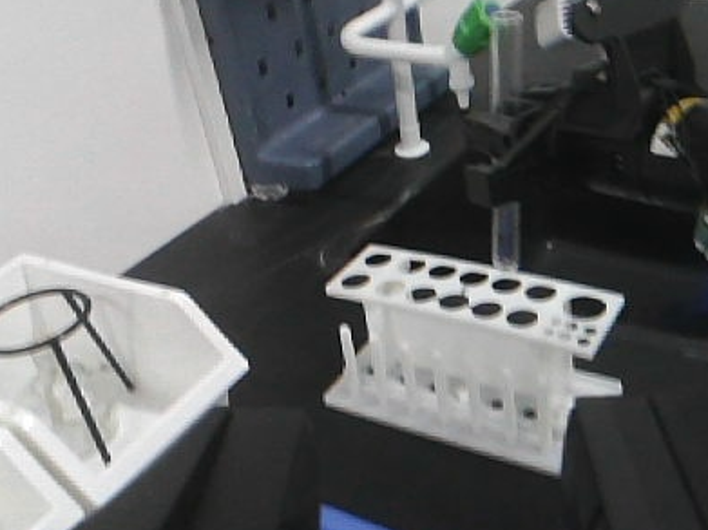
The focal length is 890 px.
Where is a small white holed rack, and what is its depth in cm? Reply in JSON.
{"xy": [473, 344], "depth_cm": 64.9}
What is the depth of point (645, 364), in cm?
72.3
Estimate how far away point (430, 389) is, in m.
0.678
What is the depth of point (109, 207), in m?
0.917
